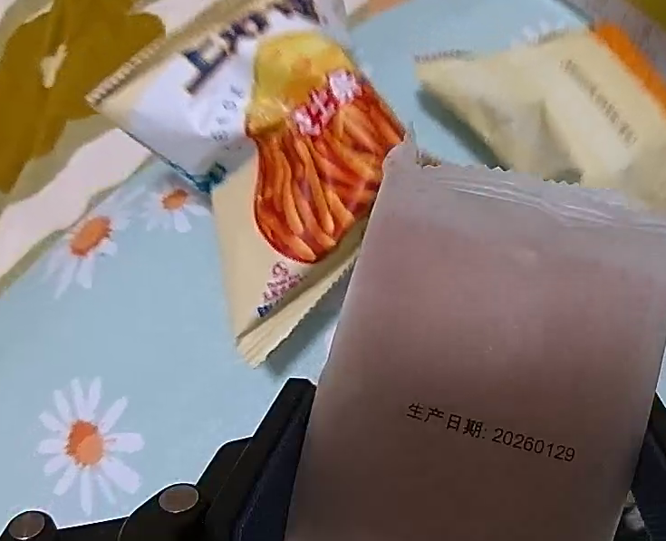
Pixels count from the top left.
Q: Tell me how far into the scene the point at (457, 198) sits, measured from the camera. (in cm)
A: 10.3 centimeters.
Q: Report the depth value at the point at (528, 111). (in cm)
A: 19.2 centimeters.
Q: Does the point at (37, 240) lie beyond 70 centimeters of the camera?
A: No.
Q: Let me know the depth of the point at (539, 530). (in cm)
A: 8.5 centimeters.
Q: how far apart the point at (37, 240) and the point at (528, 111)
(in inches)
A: 16.3 inches.
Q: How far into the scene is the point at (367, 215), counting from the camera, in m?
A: 0.182 meters.
